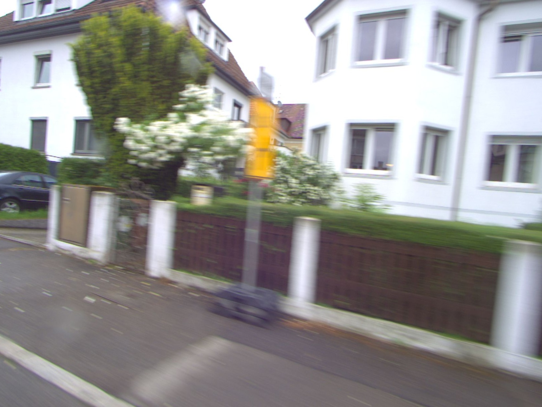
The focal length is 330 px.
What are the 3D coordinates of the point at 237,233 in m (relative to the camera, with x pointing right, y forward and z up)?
(-0.50, 4.85, -0.42)

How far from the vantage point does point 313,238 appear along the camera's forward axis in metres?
4.20

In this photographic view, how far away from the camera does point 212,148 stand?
5771 mm

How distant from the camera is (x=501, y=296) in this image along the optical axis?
3.41 metres

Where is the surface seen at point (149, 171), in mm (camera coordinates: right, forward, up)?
(-2502, 6827, 635)

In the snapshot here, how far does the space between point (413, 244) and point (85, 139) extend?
46.6 ft

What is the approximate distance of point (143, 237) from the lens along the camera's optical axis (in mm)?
6495

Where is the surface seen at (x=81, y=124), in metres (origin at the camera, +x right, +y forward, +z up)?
(-8.08, 14.09, 3.22)

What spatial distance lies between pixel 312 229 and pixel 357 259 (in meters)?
0.65

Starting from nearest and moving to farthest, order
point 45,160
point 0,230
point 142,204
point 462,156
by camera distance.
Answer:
point 142,204 → point 0,230 → point 462,156 → point 45,160

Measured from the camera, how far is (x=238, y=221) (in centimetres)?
469

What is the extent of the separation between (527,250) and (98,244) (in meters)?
6.09

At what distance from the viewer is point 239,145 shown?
6.31 metres

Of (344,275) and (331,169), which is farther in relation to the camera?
(331,169)

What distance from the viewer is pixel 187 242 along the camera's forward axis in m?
5.00

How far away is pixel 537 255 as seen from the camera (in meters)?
3.25

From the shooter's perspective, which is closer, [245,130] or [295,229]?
[295,229]

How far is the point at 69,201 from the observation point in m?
6.19

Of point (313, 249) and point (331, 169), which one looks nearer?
point (313, 249)

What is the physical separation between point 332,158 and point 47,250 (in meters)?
7.63

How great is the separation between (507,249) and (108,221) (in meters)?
5.77

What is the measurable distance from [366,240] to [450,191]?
743cm

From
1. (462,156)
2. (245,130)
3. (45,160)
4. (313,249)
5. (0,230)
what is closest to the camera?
(313,249)
